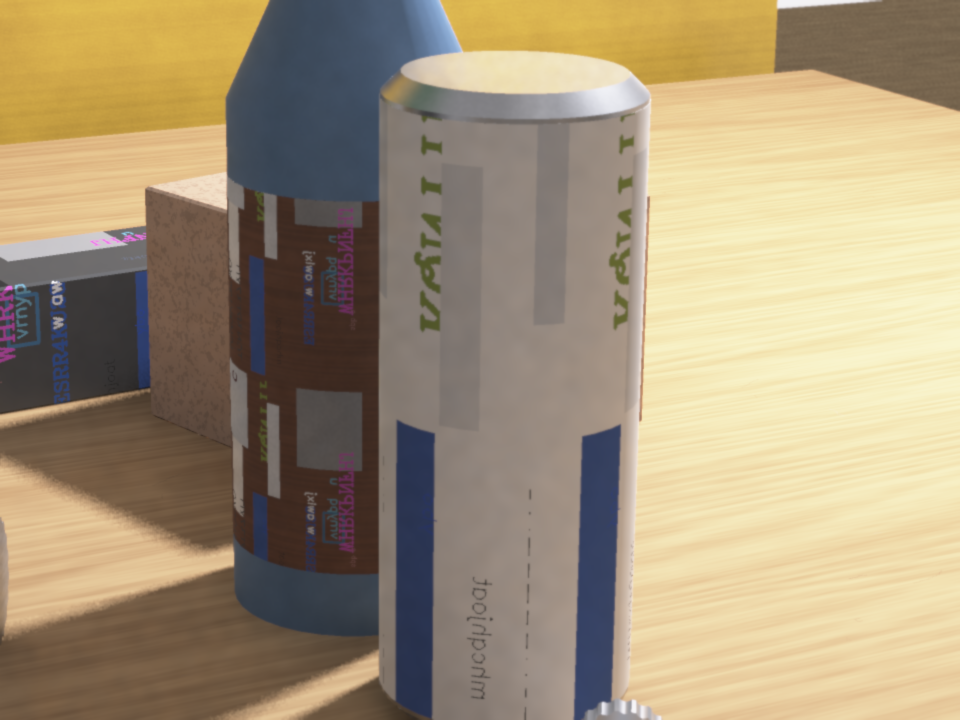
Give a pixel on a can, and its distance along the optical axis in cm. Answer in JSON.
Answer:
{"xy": [509, 382], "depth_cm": 45.2}

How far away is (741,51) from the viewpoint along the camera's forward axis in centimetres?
123.5

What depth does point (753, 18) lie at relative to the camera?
1233 mm

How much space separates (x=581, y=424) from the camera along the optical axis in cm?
45.9

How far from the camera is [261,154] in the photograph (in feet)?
1.65

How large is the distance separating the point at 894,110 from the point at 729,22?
152 millimetres

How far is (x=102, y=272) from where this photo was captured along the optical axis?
0.68 metres

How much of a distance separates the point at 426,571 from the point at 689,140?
0.59 m

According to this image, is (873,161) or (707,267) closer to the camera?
(707,267)

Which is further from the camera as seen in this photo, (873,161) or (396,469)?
(873,161)

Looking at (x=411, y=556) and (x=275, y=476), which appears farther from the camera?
(x=275, y=476)

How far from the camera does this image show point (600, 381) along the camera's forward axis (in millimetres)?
459

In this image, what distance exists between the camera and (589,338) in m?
0.45

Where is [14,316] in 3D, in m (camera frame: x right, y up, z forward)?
(-0.131, 0.012, 0.664)

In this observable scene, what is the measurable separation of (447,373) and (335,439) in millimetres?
66

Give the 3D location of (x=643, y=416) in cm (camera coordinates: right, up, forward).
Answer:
(4.7, -1.6, 67.7)

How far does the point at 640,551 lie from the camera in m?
0.58
